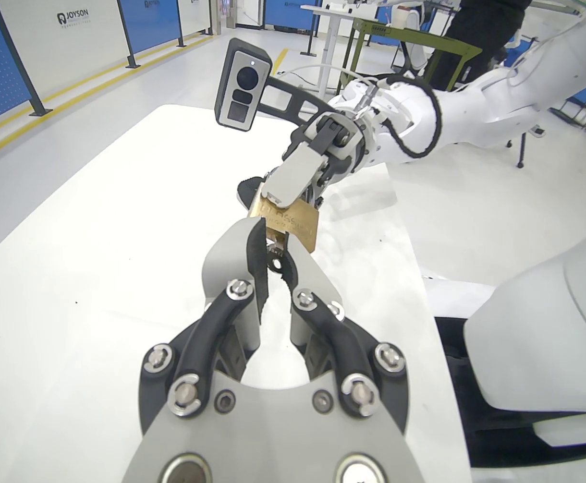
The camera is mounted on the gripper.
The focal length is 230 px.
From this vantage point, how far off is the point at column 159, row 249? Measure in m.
0.302 m
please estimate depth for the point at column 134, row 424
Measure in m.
0.181 m
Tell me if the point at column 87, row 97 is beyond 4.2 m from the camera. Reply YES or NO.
NO
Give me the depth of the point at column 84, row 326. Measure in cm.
22.5 cm
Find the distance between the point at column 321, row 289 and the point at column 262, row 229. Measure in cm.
4.3 cm
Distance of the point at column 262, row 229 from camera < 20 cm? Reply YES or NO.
YES
